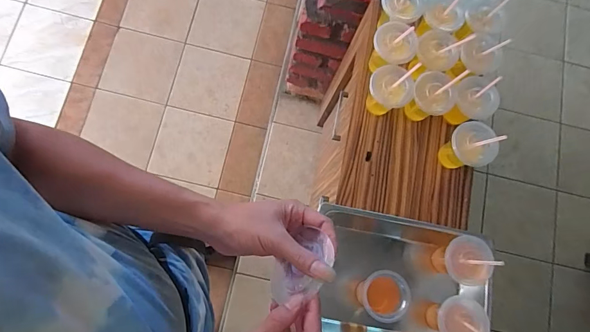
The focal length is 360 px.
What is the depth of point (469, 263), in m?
0.649
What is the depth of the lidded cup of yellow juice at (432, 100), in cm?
74.6
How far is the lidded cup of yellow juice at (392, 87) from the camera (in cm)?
74.5
